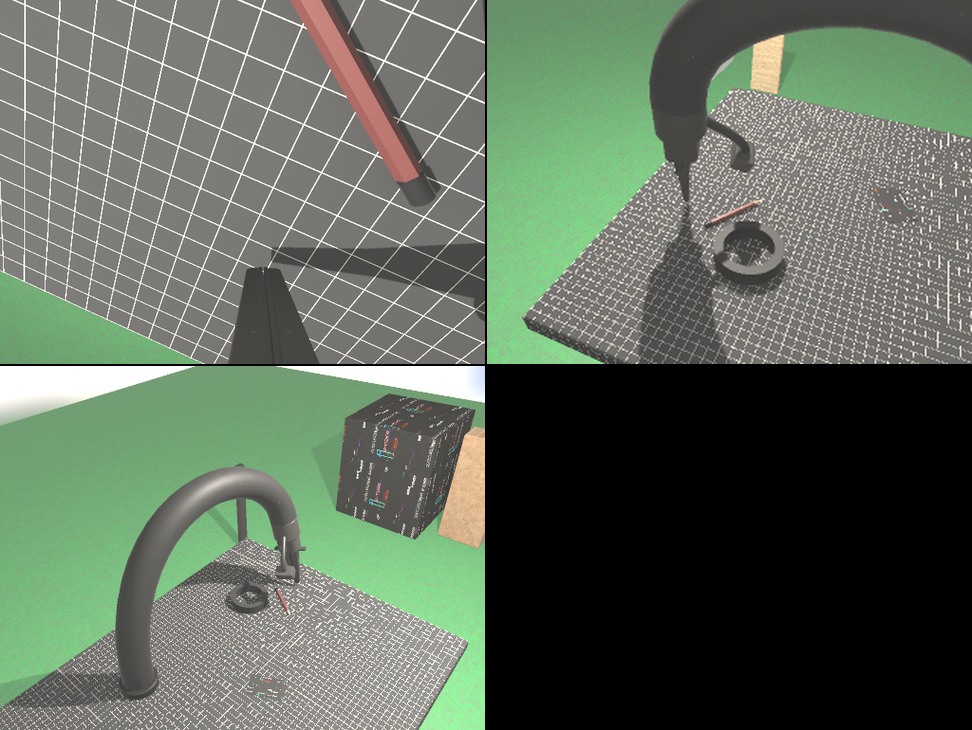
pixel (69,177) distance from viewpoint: 0.13m
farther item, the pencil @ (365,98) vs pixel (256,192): pixel (256,192)
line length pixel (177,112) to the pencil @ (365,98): 0.07m
